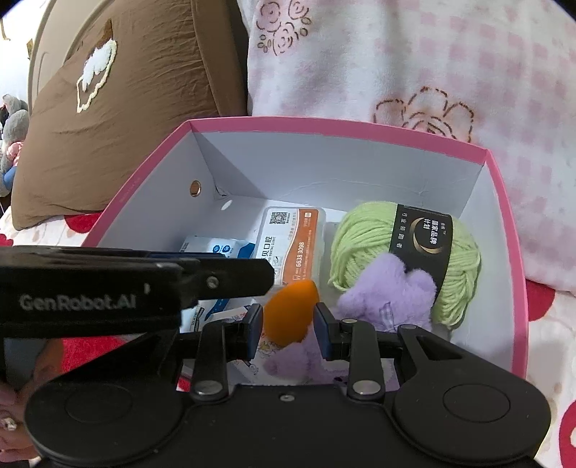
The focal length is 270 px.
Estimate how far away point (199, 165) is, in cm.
27.7
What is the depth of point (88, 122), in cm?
27.7
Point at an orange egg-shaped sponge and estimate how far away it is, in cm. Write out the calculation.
Position in the image: (292, 310)
Edge pixels: (276, 346), (299, 280)
Size in pixels = √((299 - 276)² + (346 - 280)²) = 70 px
True size ≈ 4.8 cm
Depth = focal length × true size / size in pixels = 270 × 4.8 / 70 = 18.5 cm
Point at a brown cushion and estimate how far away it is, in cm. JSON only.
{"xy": [119, 119], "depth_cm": 26.3}
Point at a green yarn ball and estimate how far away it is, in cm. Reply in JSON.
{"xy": [360, 238], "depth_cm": 17.7}
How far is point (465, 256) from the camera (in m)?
0.154
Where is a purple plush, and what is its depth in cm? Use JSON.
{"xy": [389, 288], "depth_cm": 14.8}
